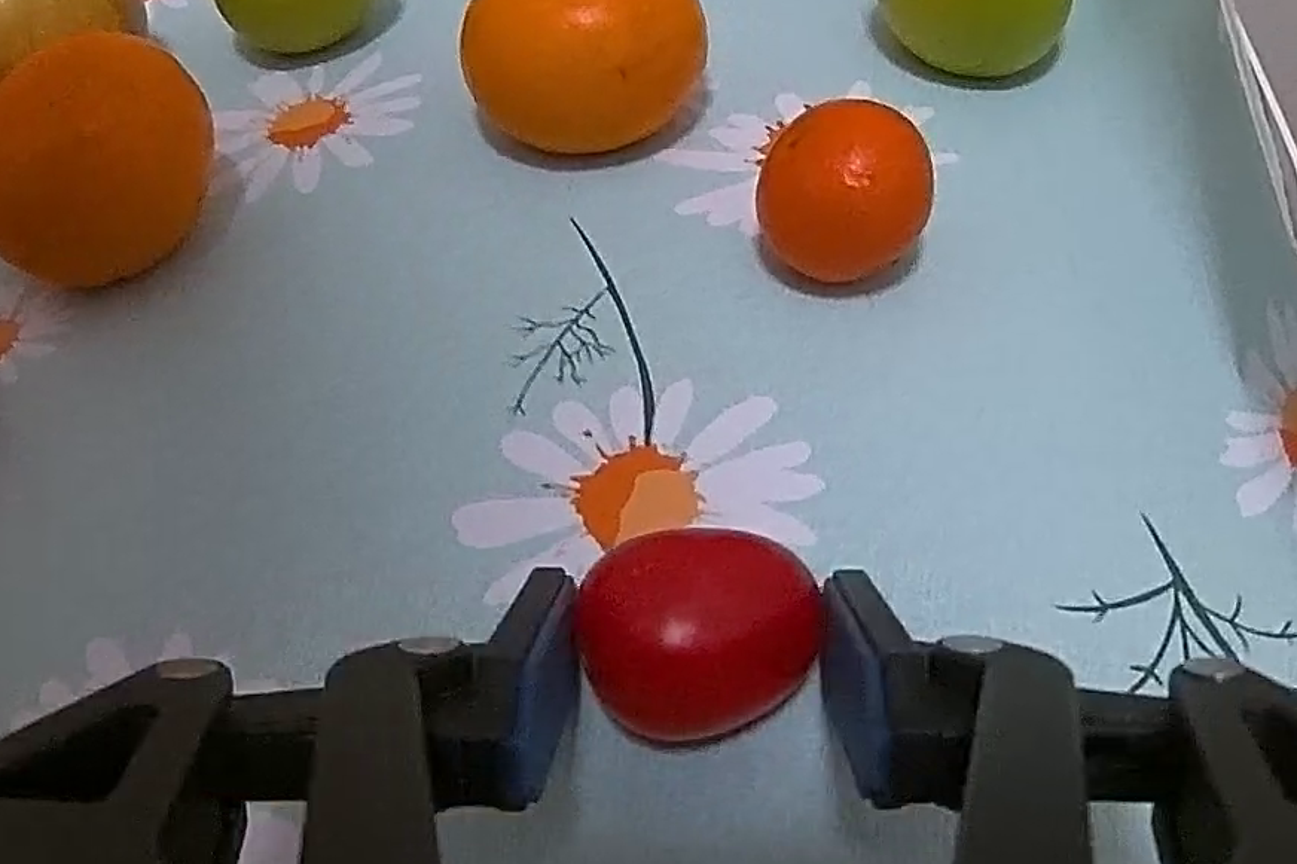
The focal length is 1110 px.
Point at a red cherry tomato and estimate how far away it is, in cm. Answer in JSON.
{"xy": [699, 655], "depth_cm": 14.1}
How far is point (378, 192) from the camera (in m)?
0.255
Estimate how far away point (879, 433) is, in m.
0.197
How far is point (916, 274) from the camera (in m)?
0.226
